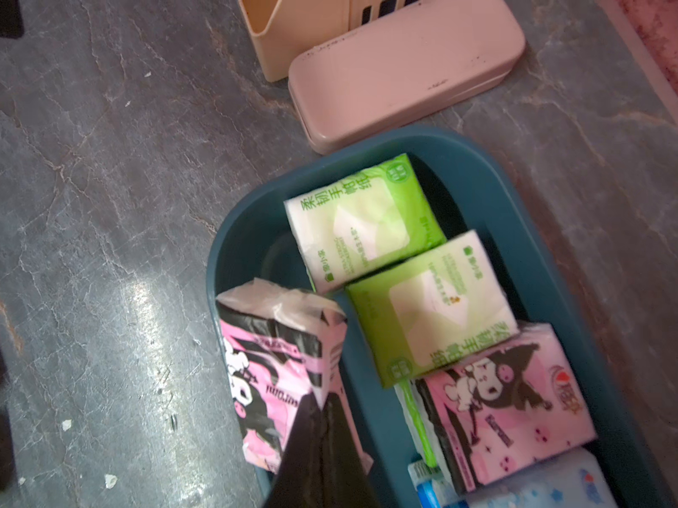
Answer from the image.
(1) Could you estimate how much farther pixel (456, 58) is from the camera than pixel (247, 324) (cm)?
Solution: 10.3 centimeters
(2) Give me the depth of pixel (331, 318). Measure in cm.
Solution: 9.2 centimeters
(3) How much farther from the camera is pixel (159, 111) than pixel (260, 384) (cm)?
Solution: 11.9 centimeters
(4) Between pixel (260, 384) and pixel (78, 216), how far is it (cm)?
Solution: 21.8 centimeters
(5) Find the distance between pixel (141, 186) and the camera. Measure in cm.
Solution: 21.4 centimeters
(6) What depth would a depth sensor at the camera report for pixel (78, 216) (cm)?
Solution: 20.9 centimeters
